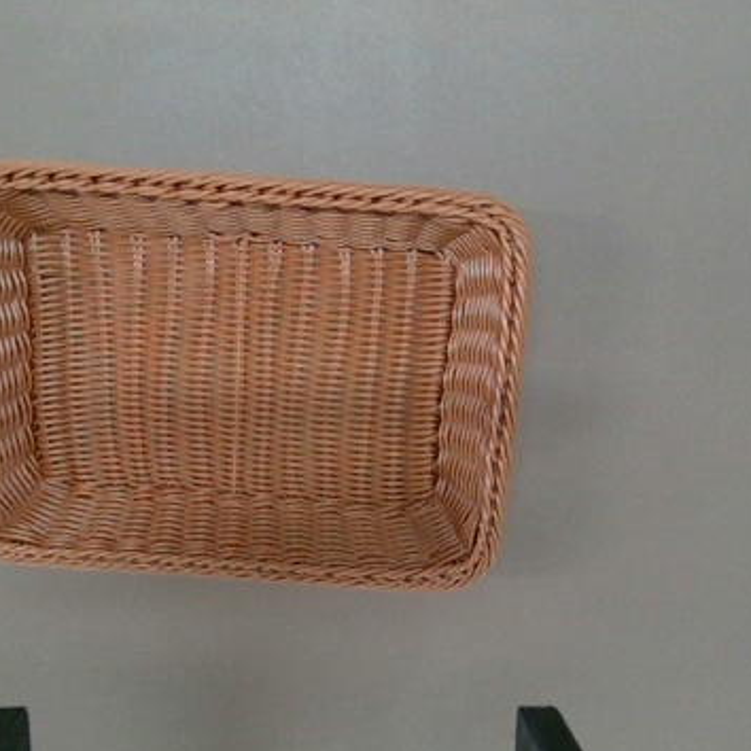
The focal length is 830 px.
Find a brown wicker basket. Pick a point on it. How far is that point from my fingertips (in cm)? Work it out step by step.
Where the fingertips would meet: at (275, 725), depth ≈ 16.4 cm
Brown wicker basket: at (208, 374), depth ≈ 55.1 cm
Ahead = object depth - fingertip depth = 55.1 - 16.4 = 38.7 cm
Right of the fingertips ≈ -6.9 cm
Down from the fingertips ≈ -8.9 cm
Total distance = √(ahead² + right² + down²) = √(38.7² + (-6.9)² + (-8.9)²) = 40.3 cm
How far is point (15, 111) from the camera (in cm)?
51.3
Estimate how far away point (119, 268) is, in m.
0.532
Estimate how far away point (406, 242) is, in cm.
51.9
